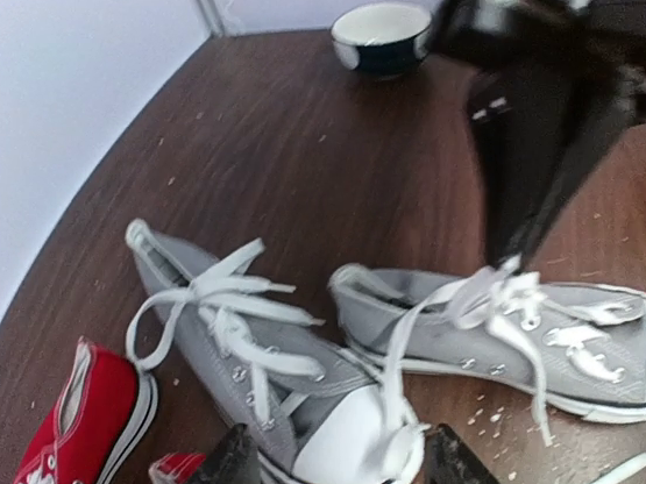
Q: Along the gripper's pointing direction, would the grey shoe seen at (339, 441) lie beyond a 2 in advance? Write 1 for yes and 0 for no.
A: 1
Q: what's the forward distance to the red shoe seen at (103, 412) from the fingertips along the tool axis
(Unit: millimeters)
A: Still 85 mm.
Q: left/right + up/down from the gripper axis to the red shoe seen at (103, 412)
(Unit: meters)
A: The gripper should go 0.162 m to the left and 0.109 m down.
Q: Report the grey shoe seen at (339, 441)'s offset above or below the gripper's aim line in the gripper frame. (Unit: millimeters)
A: Move 90 mm down.
